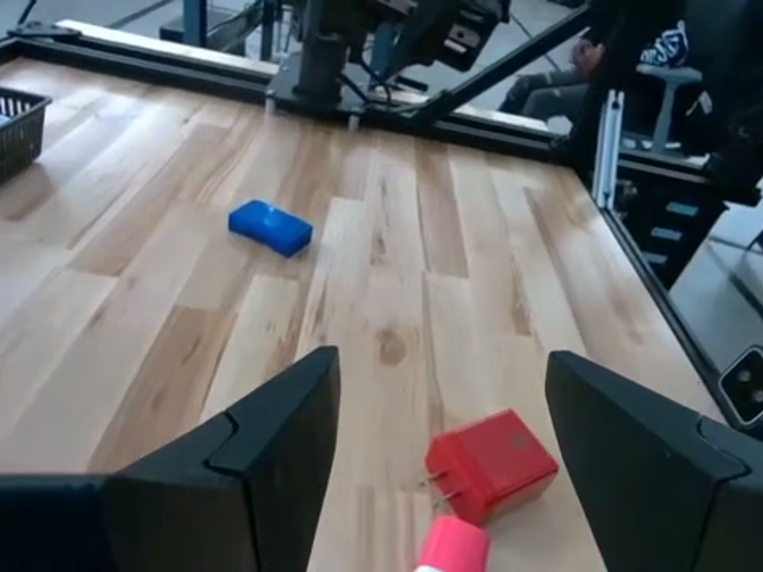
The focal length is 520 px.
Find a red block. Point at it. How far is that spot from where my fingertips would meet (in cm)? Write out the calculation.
Where the fingertips would meet: pixel (444, 380), depth ≈ 11.0 cm
Red block: pixel (491, 467), depth ≈ 26.7 cm
Forward = object depth − fingertip depth = 26.7 − 11.0 = 15.7 cm
Right of the fingertips ≈ 3.9 cm
Down from the fingertips ≈ 7.3 cm
Straight-line distance = √(forward² + right² + down²) = √(15.7² + 3.9² + 7.3²) = 17.7 cm
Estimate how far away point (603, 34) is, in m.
0.620
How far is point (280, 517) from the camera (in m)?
0.072
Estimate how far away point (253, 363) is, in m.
0.326
